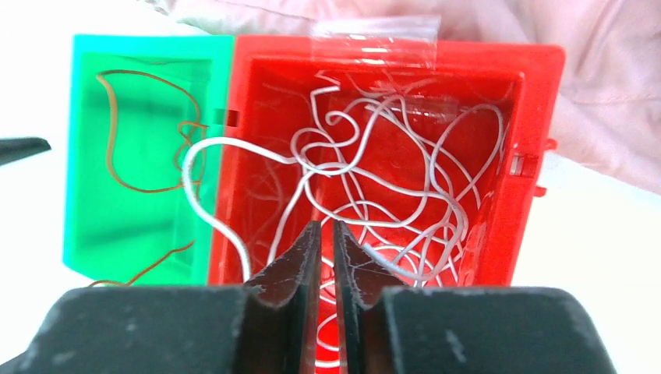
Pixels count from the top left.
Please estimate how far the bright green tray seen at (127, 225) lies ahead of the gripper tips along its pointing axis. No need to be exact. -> around 5 cm
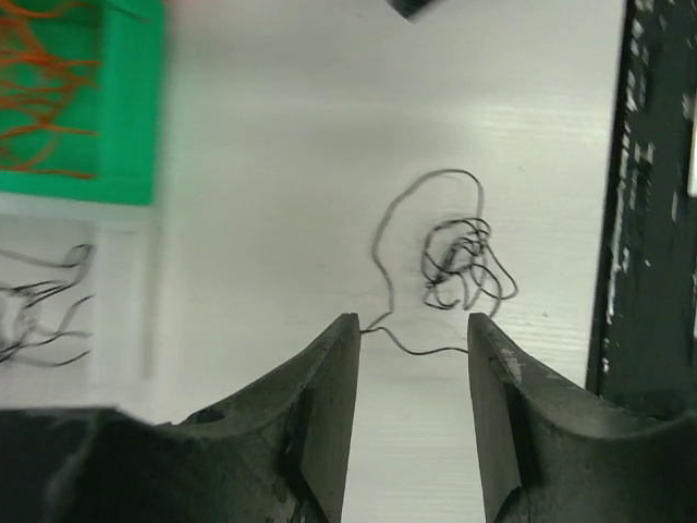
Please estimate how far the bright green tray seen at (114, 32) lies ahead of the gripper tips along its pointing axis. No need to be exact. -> around 18 cm
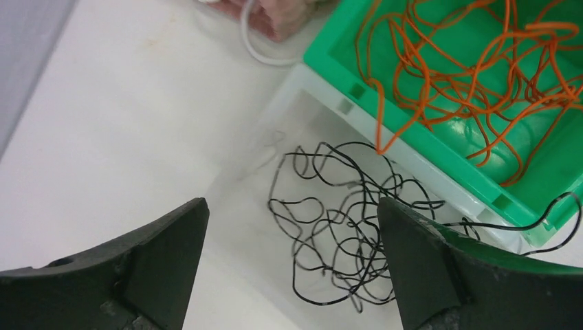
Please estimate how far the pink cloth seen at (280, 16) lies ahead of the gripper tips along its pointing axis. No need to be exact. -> around 11 cm
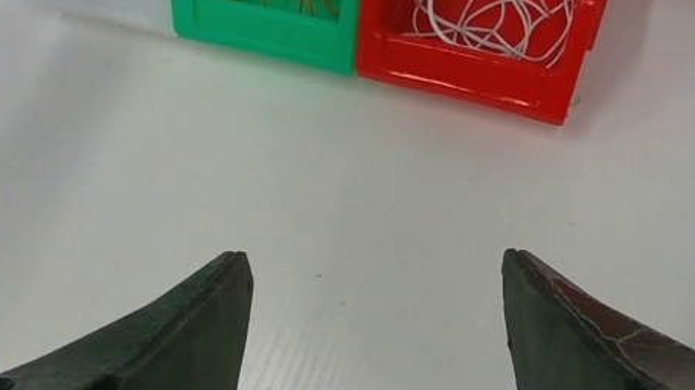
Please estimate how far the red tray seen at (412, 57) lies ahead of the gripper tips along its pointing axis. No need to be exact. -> around 20 cm
